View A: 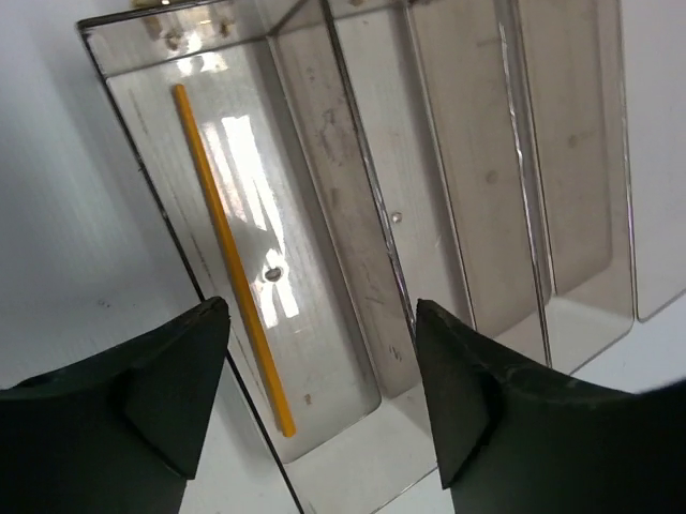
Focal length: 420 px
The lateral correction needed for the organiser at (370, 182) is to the right.
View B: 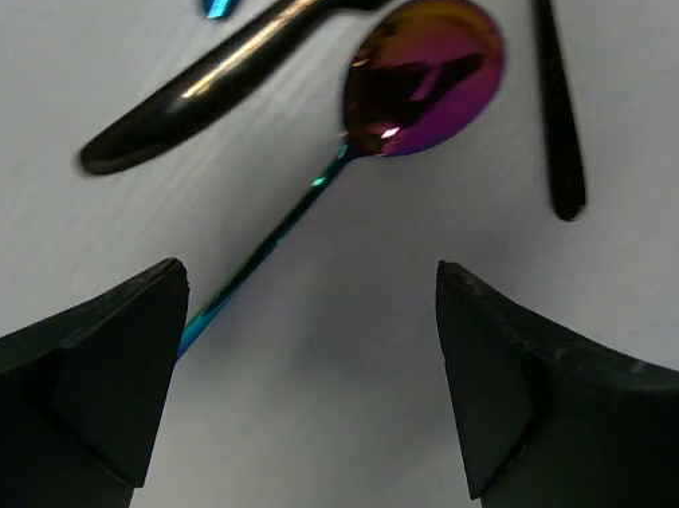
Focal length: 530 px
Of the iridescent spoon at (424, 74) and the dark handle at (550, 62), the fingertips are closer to the iridescent spoon.
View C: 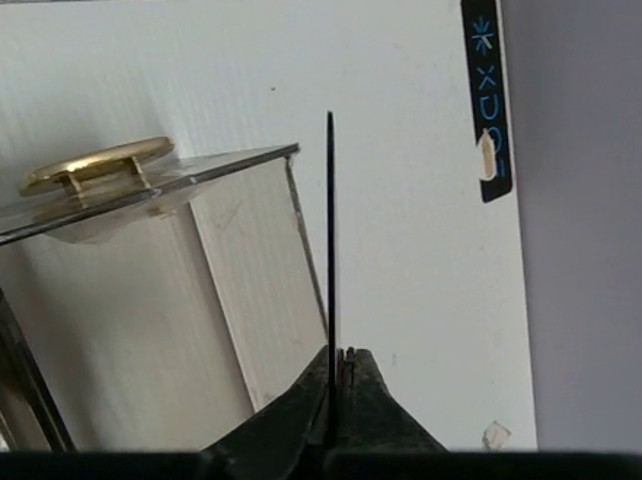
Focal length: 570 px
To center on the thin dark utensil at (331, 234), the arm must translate left.
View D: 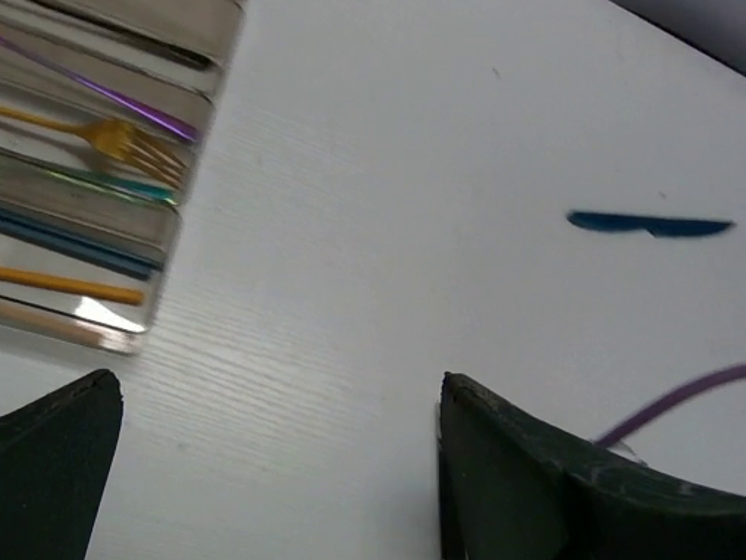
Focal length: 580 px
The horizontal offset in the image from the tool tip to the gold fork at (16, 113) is 18 centimetres left.
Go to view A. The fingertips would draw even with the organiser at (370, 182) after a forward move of 5 centimetres.
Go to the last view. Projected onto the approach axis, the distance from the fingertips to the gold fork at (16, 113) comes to 25 centimetres.
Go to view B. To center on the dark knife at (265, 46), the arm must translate left.
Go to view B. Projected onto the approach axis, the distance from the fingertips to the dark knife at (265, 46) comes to 6 centimetres.
